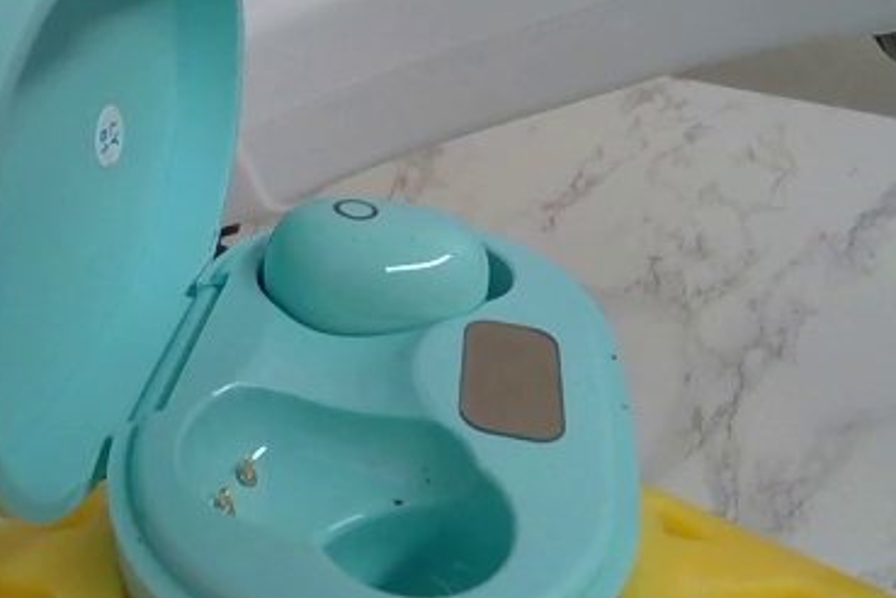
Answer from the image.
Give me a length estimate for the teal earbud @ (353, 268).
It's about 2.3cm long.

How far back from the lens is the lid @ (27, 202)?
Approximately 6.7cm.

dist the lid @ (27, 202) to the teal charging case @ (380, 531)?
It comes to 3.6cm.

